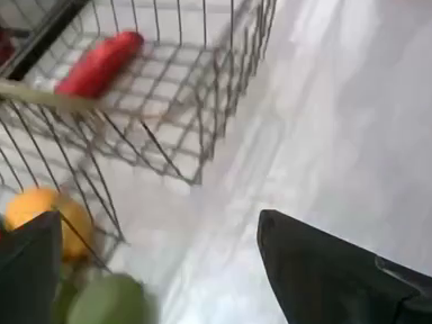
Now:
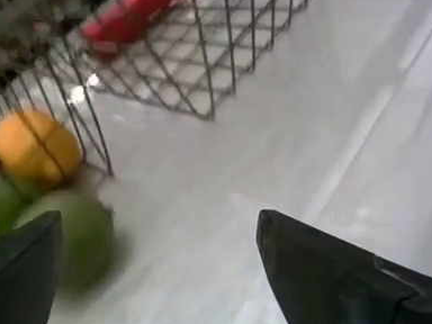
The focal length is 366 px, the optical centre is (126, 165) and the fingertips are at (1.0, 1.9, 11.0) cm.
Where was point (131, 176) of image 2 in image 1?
[139, 236]
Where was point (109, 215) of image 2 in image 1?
[141, 286]
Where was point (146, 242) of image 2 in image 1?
[170, 301]
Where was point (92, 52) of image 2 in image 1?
[67, 109]
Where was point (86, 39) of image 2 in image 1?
[58, 94]
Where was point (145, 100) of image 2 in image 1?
[132, 161]
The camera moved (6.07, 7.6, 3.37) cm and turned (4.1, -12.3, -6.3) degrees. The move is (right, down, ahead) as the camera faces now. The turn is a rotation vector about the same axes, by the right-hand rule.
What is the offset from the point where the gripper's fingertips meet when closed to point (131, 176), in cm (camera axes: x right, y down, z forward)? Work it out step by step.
In image 1: (139, 236)
Lens distortion: small
With the camera's turn undone = (139, 236) rotated by (-4.1, 12.3, 6.3) degrees = (210, 272)
Parallax in y = 272 − 176 = 96 px
Pixels from centre = 272 − 165 = 107 px
Depth = (focal length × move down − pixels from centre × move ahead) ÷ parallax = (366 × 7.6 − 107 × 3.37) ÷ 96 = (2781.6 − 360.59) ÷ 96 = 2421.01 ÷ 96 = 25.2 cm
Right of the camera = (x − centre x) × depth ÷ focal length = (131 − 126) × 25.2 ÷ 366 = 0.3 cm
Down from the camera = (y − centre y) × depth ÷ focal length = (176 − 165) × 25.2 ÷ 366 = 0.8 cm
From the fingertips = (right, down, depth) − fingertips = (0.3, 0.8, 25.2) − (1.0, 1.9, 11.0) = (-0.7, -1.1, 14.2) cm
Is that point where the fingertips would close? no
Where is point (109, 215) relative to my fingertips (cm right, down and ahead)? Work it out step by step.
In image 1: (141, 286)
Lens distortion: small
With the camera's turn undone = (141, 286) rotated by (-4.1, 12.3, 6.3) degrees = (207, 325)
Parallax in y = 325 − 215 = 110 px
Pixels from centre = 325 − 165 = 160 px
Depth = (focal length × move down − pixels from centre × move ahead) ÷ parallax = (366 × 7.6 − 160 × 3.37) ÷ 110 = (2781.6 − 539.2) ÷ 110 = 2242.4 ÷ 110 = 20.4 cm
Right of the camera = (x − centre x) × depth ÷ focal length = (109 − 126) × 20.4 ÷ 366 = -0.9 cm
Down from the camera = (y − centre y) × depth ÷ focal length = (215 − 165) × 20.4 ÷ 366 = 2.8 cm
From the fingertips = (right, down, depth) − fingertips = (-0.9, 2.8, 20.4) − (1.0, 1.9, 11.0) = (-1.9, 0.9, 9.4) cm
Is that point where the fingertips would close? no
